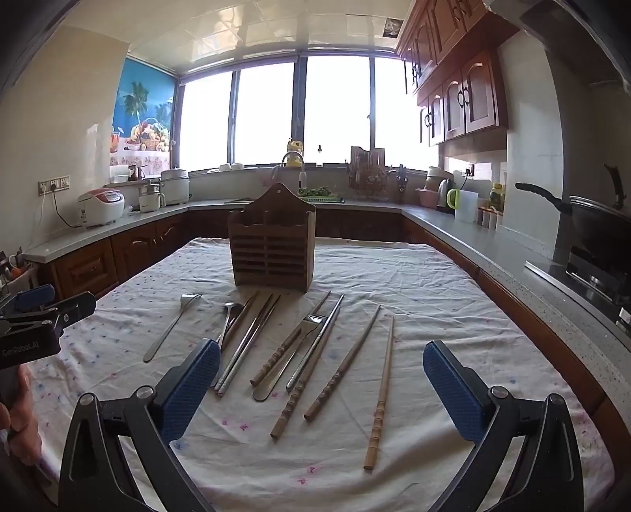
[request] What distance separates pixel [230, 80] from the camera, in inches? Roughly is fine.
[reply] 69 in
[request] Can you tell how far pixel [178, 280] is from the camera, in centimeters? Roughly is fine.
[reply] 44 cm
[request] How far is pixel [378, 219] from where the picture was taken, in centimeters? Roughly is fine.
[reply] 140 cm
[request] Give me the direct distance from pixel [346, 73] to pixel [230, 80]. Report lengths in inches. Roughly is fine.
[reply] 45 in
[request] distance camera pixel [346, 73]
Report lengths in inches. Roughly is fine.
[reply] 66 in
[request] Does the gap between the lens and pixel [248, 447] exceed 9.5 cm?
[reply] yep
